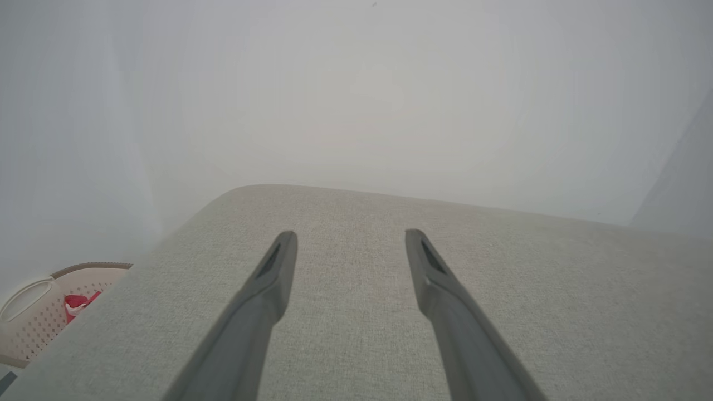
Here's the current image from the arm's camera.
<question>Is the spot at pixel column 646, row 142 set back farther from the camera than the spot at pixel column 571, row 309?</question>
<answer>yes</answer>
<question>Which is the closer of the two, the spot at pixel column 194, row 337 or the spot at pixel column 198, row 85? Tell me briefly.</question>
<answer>the spot at pixel column 194, row 337</answer>
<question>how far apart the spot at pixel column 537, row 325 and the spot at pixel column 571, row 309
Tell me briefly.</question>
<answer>Close to 2.2 inches.</answer>
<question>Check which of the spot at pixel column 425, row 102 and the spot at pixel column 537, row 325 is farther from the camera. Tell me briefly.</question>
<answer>The more distant is the spot at pixel column 425, row 102.</answer>
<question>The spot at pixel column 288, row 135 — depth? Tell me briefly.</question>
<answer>Close to 26.1 inches.</answer>
